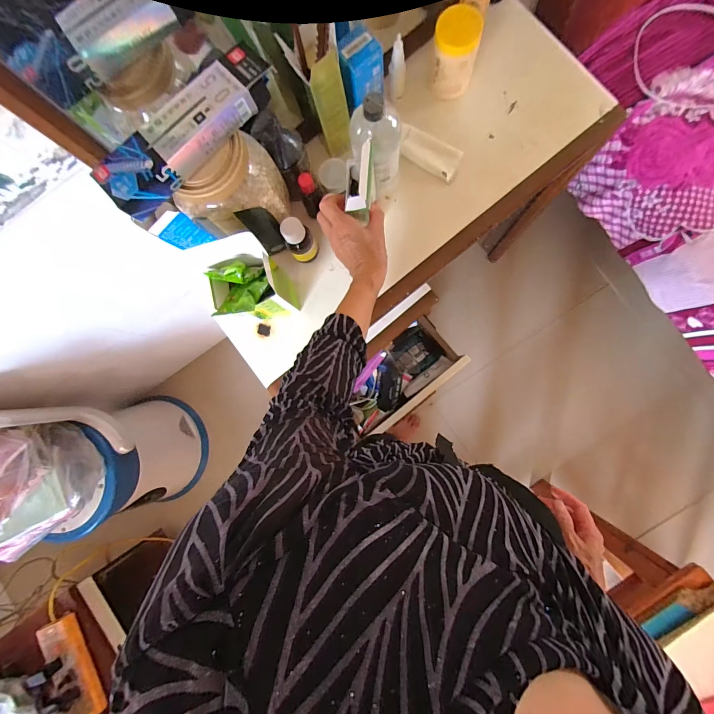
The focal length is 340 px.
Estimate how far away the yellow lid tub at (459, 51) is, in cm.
54.5
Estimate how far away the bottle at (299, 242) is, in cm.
56.4
